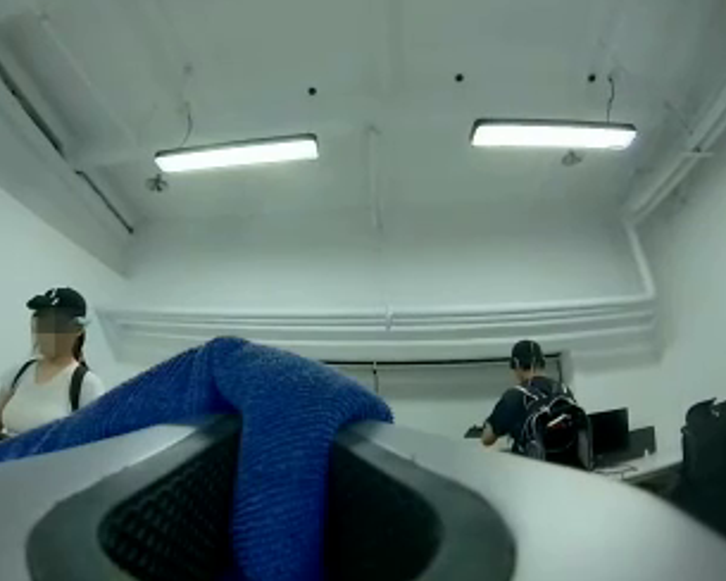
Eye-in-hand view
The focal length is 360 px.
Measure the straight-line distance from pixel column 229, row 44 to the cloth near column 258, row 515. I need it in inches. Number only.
103.8
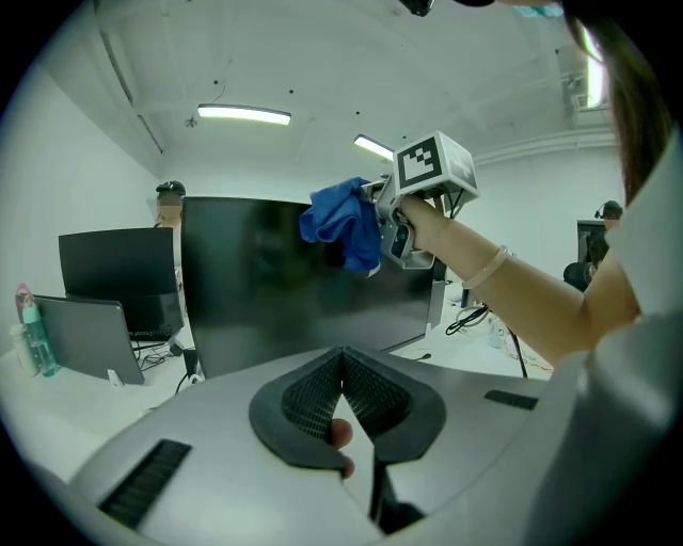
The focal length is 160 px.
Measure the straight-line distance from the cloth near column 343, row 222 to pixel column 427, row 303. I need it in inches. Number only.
15.7
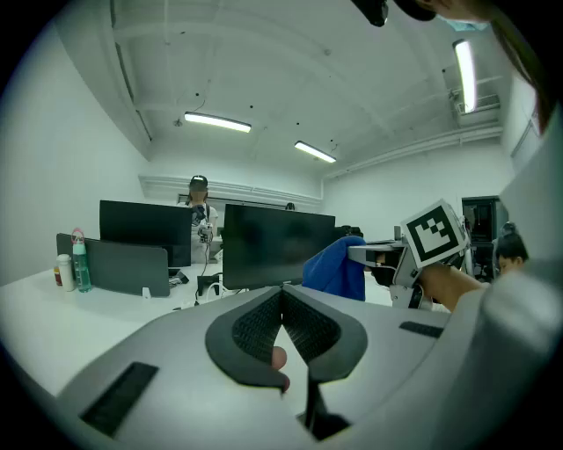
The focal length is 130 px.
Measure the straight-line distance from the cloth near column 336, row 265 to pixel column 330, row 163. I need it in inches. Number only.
173.2
